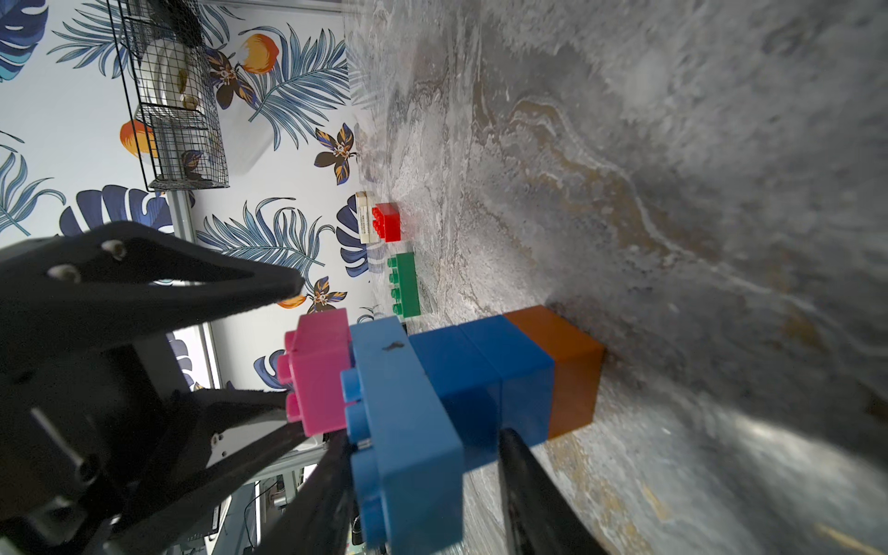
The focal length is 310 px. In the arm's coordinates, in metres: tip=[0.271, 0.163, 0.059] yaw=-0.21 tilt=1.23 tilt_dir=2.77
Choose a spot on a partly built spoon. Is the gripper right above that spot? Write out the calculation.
Partly built spoon: pixel (481, 375)
Where the gripper would land: (584, 402)
Gap right in the image ~ 0.002 m
Gap up in the image ~ 0.023 m
Image right, in the arm's axes = (cos(yaw), sin(yaw)) = (cos(-0.21), sin(-0.21)) = (0.978, -0.208)
Image up, in the arm's axes = (-sin(yaw), cos(yaw)) = (0.208, 0.978)
Move = gap right * image right + gap up * image up = 0.002 * (0.978, -0.208) + 0.023 * (0.208, 0.978) = (0.007, 0.022) m
New position = tip + move = (0.271, 0.163) + (0.007, 0.022) = (0.278, 0.185) m
Distance to move = sqrt(0.007**2 + 0.022**2) = 0.023 m
Lined up (within 0.02 m)? 0.023 >= 0.02, so no
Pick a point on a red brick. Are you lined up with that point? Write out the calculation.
Red brick: pixel (387, 221)
Where the gripper would land: (584, 402)
Gap right in the image ~ -0.286 m
Gap up in the image ~ 0.018 m
Image right, in the arm's axes = (cos(yaw), sin(yaw)) = (cos(-0.21), sin(-0.21)) = (0.978, -0.208)
Image up, in the arm's axes = (-sin(yaw), cos(yaw)) = (0.208, 0.978)
Move = gap right * image right + gap up * image up = -0.286 * (0.978, -0.208) + 0.018 * (0.208, 0.978) = (-0.276, 0.077) m
New position = tip + move = (0.271, 0.163) + (-0.276, 0.077) = (-0.005, 0.240) m
Distance to move = sqrt((-0.276)**2 + 0.077**2) = 0.287 m
Lined up (within 0.02 m)? 0.287 >= 0.02, so no
